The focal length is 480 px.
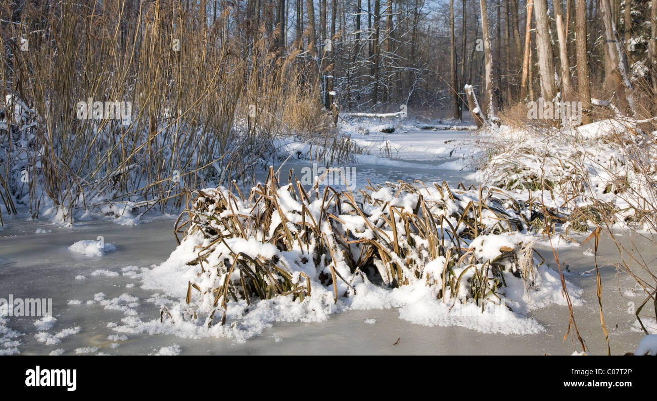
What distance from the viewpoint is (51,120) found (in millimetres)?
3443

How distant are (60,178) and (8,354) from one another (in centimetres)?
224

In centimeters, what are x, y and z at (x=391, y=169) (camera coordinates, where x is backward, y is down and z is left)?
(-677, -44, -89)

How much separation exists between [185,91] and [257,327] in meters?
2.69

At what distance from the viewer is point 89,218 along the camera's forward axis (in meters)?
3.59

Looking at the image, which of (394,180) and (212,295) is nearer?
(212,295)

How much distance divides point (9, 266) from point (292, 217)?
1488 millimetres

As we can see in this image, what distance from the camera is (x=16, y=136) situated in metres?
3.67

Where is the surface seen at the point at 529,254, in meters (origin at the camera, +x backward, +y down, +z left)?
(-1.94, 0.22, -0.82)

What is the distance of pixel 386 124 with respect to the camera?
49.9ft

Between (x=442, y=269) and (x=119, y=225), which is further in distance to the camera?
(x=119, y=225)

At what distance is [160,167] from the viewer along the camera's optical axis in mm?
4020

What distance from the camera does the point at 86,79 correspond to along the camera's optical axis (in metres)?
3.53

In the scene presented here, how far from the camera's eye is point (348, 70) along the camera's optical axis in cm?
1912

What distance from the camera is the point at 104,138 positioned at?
4.11 m

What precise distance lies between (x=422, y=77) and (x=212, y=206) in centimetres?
2723

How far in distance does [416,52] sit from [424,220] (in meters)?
26.7

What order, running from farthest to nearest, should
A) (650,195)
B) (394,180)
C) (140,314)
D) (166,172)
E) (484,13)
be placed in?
(484,13) > (394,180) > (166,172) > (650,195) > (140,314)

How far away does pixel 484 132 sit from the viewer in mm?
9867

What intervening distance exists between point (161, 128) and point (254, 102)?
1.45m

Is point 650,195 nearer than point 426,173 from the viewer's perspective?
Yes

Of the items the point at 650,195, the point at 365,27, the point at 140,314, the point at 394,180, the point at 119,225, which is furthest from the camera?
the point at 365,27

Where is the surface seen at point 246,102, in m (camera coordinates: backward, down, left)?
(-5.44, -1.12, 0.93)
